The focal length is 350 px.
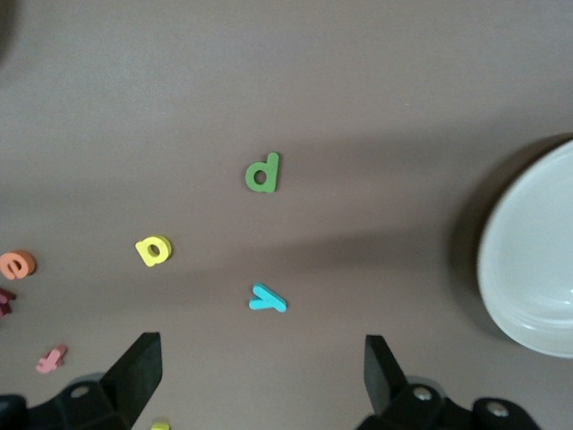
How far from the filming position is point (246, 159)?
280 millimetres

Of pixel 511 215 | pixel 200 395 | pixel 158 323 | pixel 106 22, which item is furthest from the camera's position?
pixel 200 395

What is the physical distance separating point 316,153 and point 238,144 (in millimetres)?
63

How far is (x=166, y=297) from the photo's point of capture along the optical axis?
0.318m

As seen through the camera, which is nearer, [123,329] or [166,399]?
[123,329]

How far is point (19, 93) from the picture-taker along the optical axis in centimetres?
26.8

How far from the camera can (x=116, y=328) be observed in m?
0.329

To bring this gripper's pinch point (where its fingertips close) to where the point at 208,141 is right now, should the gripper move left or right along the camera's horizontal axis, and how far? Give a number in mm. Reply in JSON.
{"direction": "left", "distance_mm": 53}

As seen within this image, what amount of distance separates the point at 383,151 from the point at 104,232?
24.7 centimetres

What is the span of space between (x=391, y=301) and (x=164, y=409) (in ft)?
0.847

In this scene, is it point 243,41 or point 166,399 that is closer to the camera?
point 243,41

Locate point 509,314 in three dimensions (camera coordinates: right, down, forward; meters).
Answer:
(0.194, 0.086, 0.301)

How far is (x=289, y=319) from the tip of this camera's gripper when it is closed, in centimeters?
16.4

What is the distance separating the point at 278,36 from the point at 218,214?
0.147 meters

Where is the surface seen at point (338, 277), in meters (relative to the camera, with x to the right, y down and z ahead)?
(0.045, 0.054, 0.309)

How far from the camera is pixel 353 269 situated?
30.7cm

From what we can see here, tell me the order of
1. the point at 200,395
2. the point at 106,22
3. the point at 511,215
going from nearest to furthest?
the point at 106,22, the point at 511,215, the point at 200,395

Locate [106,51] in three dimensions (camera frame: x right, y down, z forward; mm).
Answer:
(-137, -124, 258)

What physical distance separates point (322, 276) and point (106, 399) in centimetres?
22.1

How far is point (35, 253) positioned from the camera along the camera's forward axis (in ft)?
1.009

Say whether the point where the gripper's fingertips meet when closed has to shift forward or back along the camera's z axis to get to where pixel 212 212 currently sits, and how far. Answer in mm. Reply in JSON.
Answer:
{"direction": "forward", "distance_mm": 130}

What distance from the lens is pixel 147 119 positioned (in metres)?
0.272

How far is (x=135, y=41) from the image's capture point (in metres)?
0.256

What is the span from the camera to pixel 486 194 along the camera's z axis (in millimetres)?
285

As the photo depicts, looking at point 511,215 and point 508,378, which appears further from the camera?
point 508,378

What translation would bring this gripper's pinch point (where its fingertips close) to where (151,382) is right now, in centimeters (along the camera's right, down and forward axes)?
(-4.5, 0.8, -2.4)

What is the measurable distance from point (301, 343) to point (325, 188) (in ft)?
0.499
